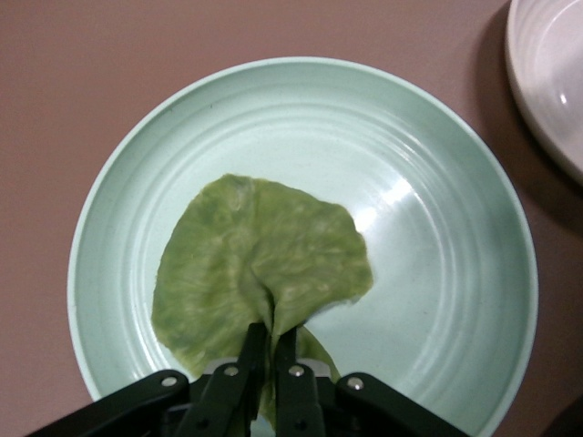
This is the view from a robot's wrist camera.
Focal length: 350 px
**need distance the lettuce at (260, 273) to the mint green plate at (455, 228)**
3.9 inches

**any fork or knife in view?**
No, none visible.

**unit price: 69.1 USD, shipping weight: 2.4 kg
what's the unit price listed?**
69.1 USD

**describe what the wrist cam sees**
A black gripper is pinching a green leafy piece that looks like lettuce, over a pale mint green plate. The plate sits on a brownish surface, and part of a lighter dish shows at the top right.

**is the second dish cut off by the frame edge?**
Yes, it runs off the right side of the image.

